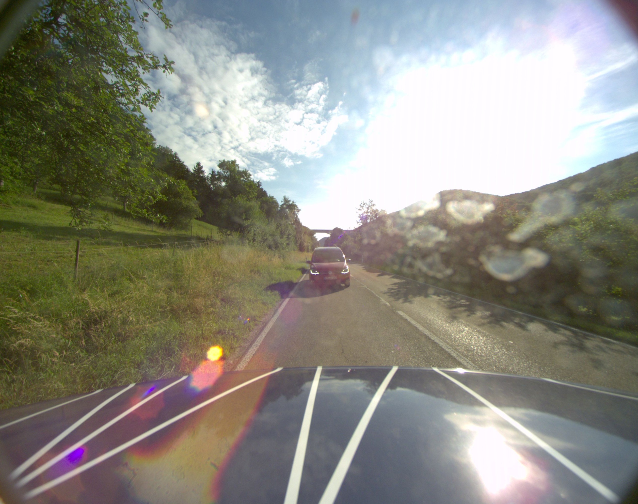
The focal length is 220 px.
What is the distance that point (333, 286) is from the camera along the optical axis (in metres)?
10.5

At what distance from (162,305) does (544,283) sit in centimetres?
1323

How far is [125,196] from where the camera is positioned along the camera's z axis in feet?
12.7

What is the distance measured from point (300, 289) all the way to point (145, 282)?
5.58 meters

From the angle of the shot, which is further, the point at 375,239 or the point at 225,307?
the point at 375,239

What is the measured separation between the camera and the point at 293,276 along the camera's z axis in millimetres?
13614

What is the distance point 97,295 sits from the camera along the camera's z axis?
5.68 m

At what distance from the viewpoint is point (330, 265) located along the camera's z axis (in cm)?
1006

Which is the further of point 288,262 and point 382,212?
point 382,212

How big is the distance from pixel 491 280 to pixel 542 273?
2661 millimetres

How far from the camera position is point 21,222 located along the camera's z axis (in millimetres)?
13730

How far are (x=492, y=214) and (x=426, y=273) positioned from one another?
7767mm

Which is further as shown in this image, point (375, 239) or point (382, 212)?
point (382, 212)

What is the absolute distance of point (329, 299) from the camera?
7755mm

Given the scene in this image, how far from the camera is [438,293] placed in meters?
8.51

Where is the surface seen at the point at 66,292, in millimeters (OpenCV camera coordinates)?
(-5710, 857, 5049)

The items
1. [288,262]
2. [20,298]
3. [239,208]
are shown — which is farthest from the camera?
[288,262]

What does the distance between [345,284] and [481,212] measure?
9418 millimetres

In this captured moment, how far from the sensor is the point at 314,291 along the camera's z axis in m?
9.30

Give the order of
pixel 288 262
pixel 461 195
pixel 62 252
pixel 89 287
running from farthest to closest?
pixel 288 262
pixel 461 195
pixel 62 252
pixel 89 287

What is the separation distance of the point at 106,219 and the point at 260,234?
1680 cm

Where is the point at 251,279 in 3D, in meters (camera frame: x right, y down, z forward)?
(-3.03, 1.08, 9.83)

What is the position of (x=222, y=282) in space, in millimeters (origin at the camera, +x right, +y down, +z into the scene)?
(-3753, 1068, 8639)
